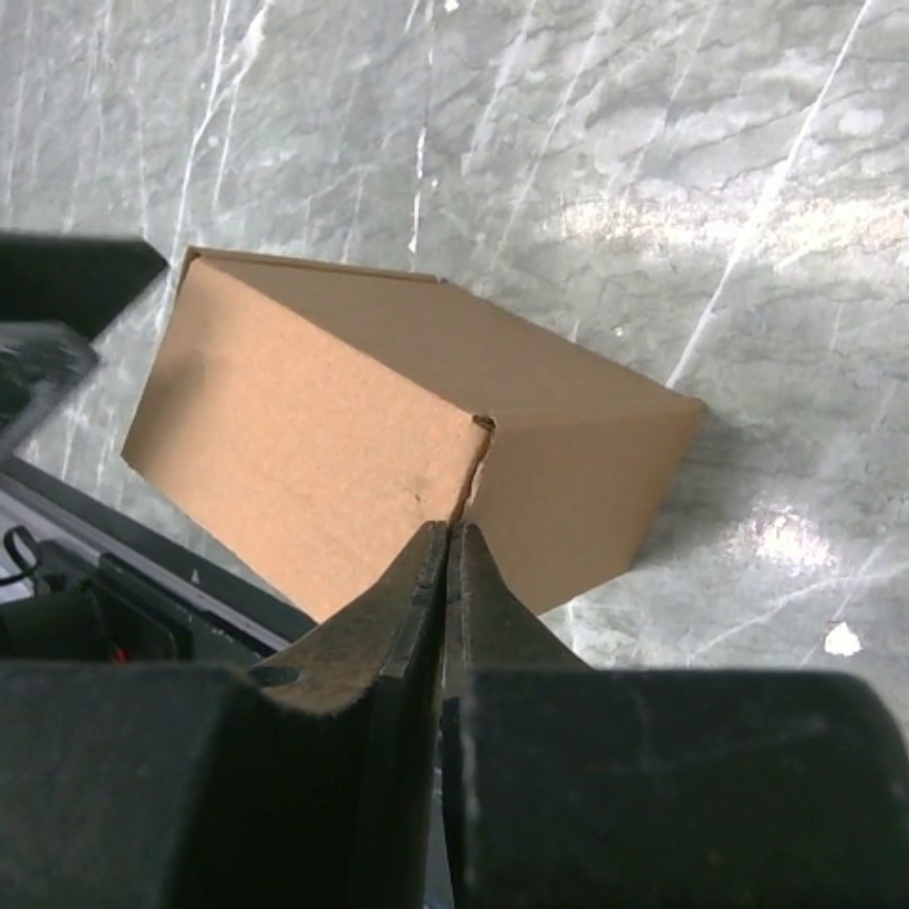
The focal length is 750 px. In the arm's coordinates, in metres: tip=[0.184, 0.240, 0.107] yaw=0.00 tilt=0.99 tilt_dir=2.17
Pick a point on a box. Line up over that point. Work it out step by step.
Box: pixel (330, 408)
Going straight down, the gripper lands at: (550, 516)
Error right in the image ≈ -0.032 m
Error up in the image ≈ 0.025 m
Image right, in the arm's axes = (cos(yaw), sin(yaw)) = (cos(0.00), sin(0.00)) = (1.000, 0.000)
Image up, in the arm's axes = (-sin(yaw), cos(yaw)) = (0.000, 1.000)
Move = error right · image right + error up · image up = -0.032 · (1.000, 0.000) + 0.025 · (0.000, 1.000) = (-0.032, 0.025) m
Goal = tip + move = (0.184, 0.240) + (-0.032, 0.025) = (0.152, 0.265) m
Length of the move = √((-0.032)² + 0.025²) = 0.041 m
Lined up before the move (within 0.02 m)? 0.041 ≥ 0.02, so no
